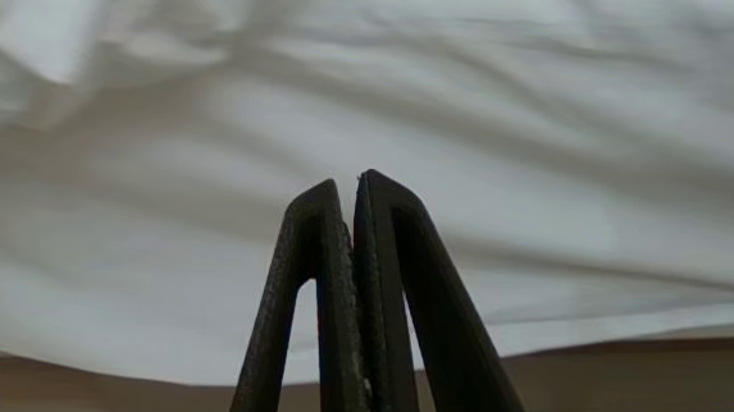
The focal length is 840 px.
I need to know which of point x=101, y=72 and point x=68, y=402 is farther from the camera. I think point x=68, y=402.
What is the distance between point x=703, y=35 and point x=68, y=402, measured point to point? The distance is about 667 mm.
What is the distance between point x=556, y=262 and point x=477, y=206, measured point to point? I get 67 mm.
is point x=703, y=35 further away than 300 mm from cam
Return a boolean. True
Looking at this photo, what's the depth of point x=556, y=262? That's 494 mm.
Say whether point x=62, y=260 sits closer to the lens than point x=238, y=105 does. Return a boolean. False
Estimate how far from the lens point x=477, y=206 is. It's roughly 462 mm from the lens.
